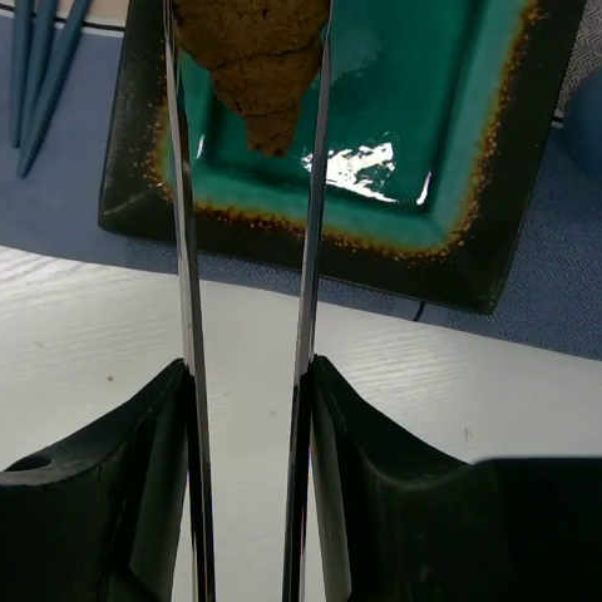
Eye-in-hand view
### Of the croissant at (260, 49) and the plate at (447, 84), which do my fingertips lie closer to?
The croissant

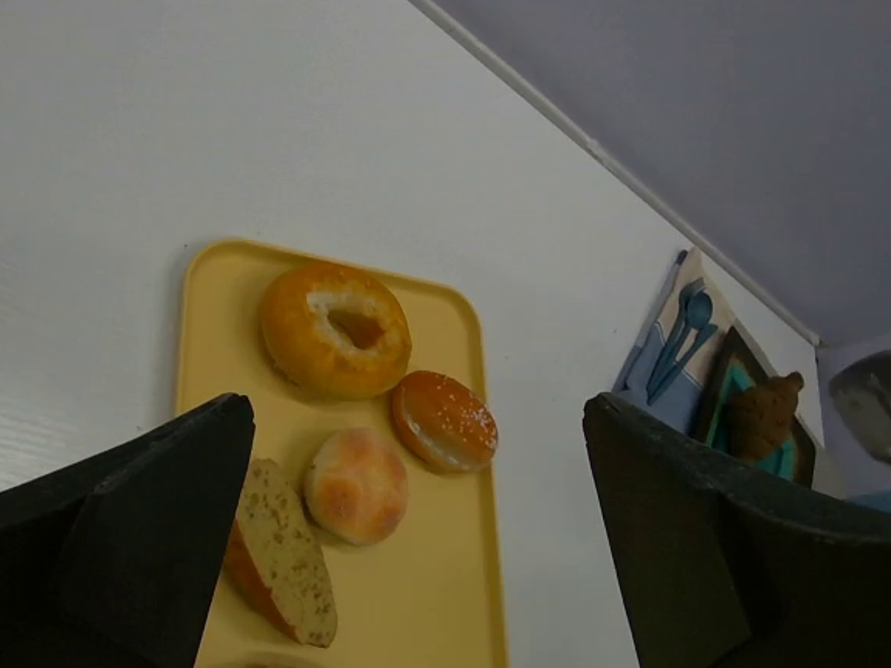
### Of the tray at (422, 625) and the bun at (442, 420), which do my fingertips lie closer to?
The bun

